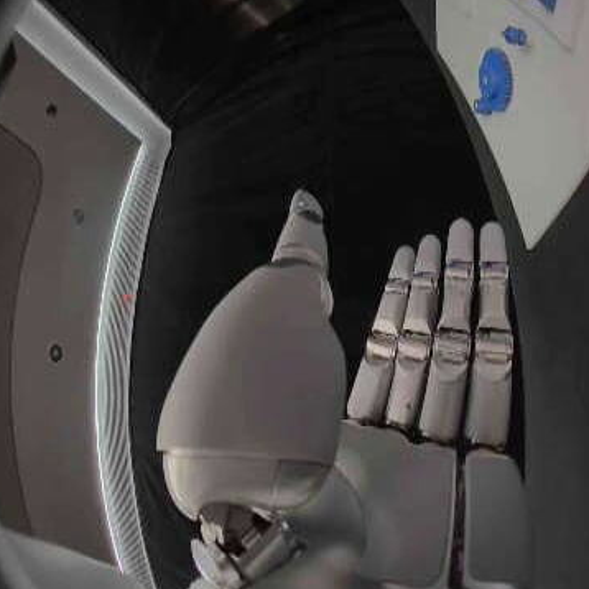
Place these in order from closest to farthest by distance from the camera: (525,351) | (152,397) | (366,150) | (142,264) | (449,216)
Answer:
(525,351), (449,216), (366,150), (152,397), (142,264)

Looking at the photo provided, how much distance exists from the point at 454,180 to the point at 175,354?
1302mm

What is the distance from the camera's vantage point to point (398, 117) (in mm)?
739

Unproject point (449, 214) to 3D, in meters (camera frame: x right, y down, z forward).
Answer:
(0.485, -0.209, 0.578)

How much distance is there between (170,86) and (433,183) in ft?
6.326

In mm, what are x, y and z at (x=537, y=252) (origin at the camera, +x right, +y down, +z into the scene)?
(241, -36, 136)

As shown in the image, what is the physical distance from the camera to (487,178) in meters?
0.213

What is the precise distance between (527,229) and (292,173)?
0.883m

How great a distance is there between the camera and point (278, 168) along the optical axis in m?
0.954

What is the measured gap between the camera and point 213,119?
138.0cm

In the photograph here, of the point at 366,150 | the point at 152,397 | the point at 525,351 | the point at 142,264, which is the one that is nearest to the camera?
the point at 525,351

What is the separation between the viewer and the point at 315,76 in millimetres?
1017

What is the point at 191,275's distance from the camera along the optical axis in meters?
1.056

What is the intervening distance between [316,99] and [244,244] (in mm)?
683

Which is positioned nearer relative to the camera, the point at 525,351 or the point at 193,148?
the point at 525,351

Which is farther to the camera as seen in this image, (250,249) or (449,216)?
(250,249)

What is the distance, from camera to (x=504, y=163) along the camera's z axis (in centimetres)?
16.6

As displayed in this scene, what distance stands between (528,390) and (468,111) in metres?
0.324

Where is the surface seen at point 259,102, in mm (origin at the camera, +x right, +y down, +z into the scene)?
(-250, -916, 1172)

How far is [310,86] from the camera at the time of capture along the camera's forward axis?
1.012 m

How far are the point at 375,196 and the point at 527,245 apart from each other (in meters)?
0.616

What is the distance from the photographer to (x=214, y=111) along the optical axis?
140.6cm

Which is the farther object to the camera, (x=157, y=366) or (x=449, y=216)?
(x=157, y=366)
